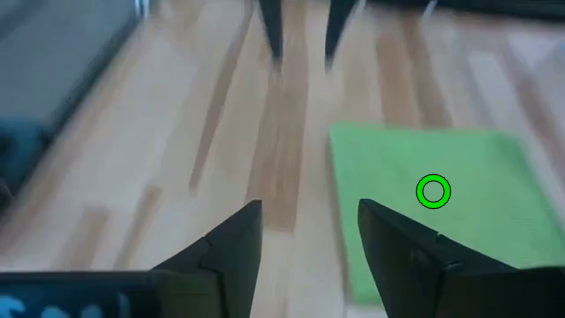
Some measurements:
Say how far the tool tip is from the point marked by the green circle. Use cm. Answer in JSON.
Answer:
{"value_cm": 22.2}
